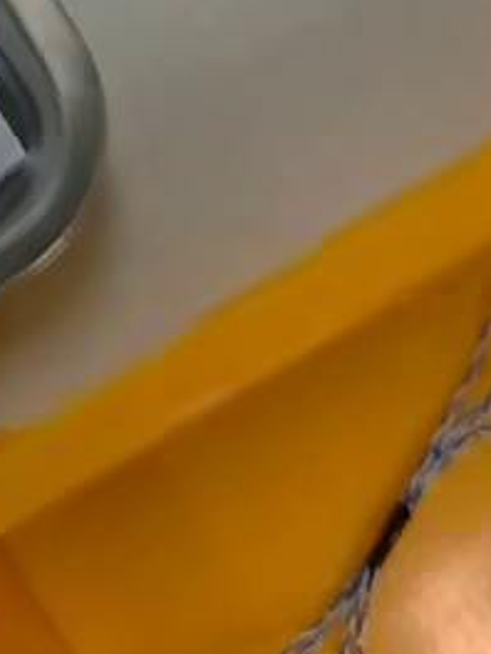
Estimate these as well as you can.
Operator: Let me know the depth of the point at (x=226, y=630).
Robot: Roughly 27.4 centimetres from the viewpoint.
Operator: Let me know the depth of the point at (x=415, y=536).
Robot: Roughly 28.1 centimetres from the viewpoint.
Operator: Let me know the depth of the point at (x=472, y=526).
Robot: Roughly 28.4 centimetres from the viewpoint.
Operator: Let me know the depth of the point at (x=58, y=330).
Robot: Roughly 26.0 centimetres from the viewpoint.
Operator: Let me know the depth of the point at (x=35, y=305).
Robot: Roughly 25.8 centimetres from the viewpoint.
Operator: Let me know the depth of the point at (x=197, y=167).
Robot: Roughly 26.4 centimetres from the viewpoint.
